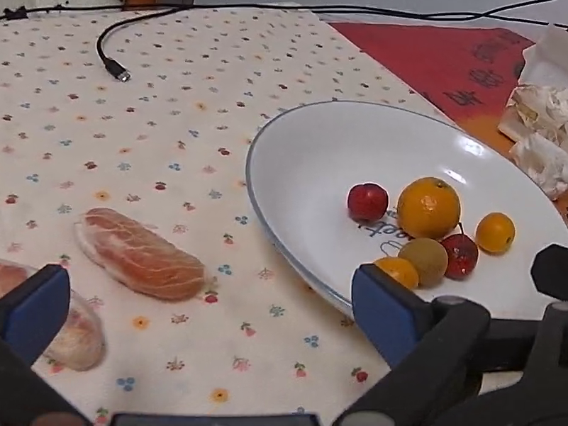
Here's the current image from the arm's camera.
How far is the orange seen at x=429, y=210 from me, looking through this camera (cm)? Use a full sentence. The z-distance from the camera to the orange seen at x=429, y=210 is 28.0 centimeters.
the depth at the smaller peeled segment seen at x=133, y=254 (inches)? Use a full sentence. The camera sees the smaller peeled segment seen at x=133, y=254 at a depth of 9.2 inches.
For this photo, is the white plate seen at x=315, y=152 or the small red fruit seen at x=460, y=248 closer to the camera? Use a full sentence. Measured from the camera, the closer of the white plate seen at x=315, y=152 and the small red fruit seen at x=460, y=248 is the small red fruit.
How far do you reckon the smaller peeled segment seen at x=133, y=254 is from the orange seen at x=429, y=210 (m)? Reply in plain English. Straight-line distance, the smaller peeled segment seen at x=133, y=254 to the orange seen at x=429, y=210: 0.165 meters.
